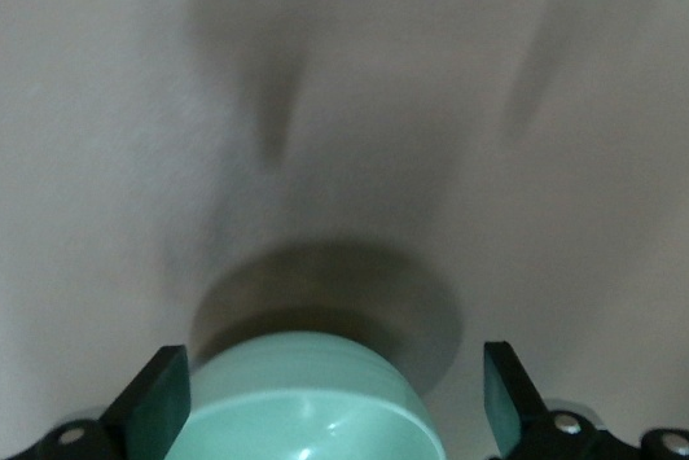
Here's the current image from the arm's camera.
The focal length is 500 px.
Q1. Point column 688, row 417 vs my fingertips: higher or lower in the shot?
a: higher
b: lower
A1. b

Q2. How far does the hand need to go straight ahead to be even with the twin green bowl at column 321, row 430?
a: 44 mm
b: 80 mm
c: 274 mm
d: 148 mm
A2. b

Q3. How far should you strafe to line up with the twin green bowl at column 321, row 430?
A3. 14 mm left

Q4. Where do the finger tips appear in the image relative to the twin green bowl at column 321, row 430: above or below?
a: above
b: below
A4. a

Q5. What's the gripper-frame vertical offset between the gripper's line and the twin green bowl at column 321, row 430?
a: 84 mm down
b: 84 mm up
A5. a

